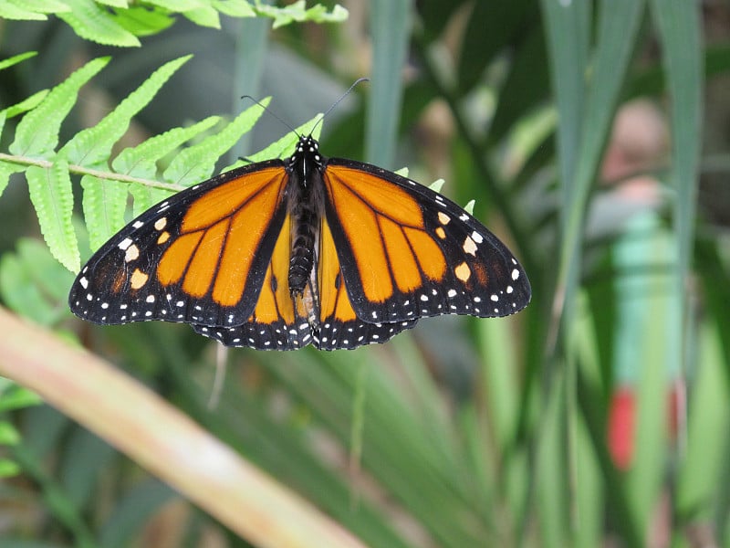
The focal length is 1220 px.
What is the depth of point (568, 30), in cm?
23.7
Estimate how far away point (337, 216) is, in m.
0.267
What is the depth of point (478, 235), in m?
0.239
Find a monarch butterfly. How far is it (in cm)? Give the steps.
Location: (302, 259)
Opposite edges: (87, 263), (510, 256)
Size in pixels = √((510 - 87)² + (263 - 256)²) = 423 px
Actual size ≈ 8.7 cm
Depth = focal length · actual size / size in pixels = 1220 · 8.7 / 423 = 25.1 cm
